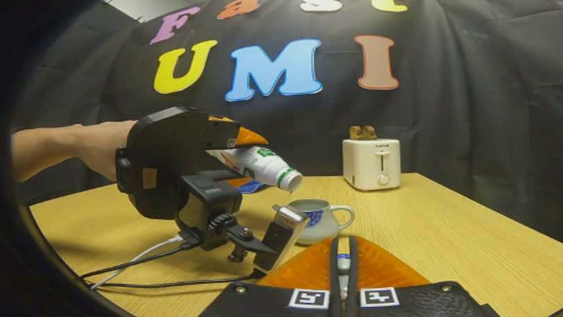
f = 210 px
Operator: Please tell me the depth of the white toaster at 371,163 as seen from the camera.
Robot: The range from the camera to the white toaster at 371,163 is 50.3 cm.
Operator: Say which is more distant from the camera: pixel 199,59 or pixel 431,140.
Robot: For pixel 199,59 versus pixel 431,140, the deeper object is pixel 199,59.
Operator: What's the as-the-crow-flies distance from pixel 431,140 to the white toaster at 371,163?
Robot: The Euclidean distance from pixel 431,140 to the white toaster at 371,163 measures 34.9 cm.
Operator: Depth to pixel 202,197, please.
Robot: The distance from the camera to pixel 202,197 is 17.0 cm.
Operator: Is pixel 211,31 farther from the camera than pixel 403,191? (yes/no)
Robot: yes
